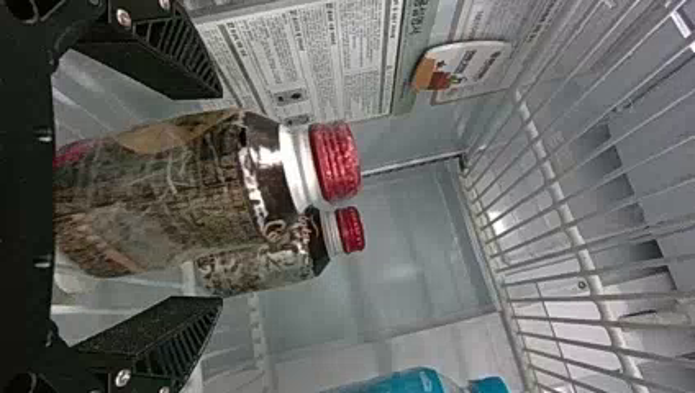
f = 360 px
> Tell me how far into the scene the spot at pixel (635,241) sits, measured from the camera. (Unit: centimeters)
About 20.0 cm
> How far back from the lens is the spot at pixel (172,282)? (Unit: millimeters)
About 242 mm
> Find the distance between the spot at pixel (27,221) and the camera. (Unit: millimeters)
About 76 mm
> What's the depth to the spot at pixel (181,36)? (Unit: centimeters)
About 14.4 cm
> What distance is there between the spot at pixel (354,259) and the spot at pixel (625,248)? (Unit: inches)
About 12.6 in
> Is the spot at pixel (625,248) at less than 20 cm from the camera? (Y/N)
N
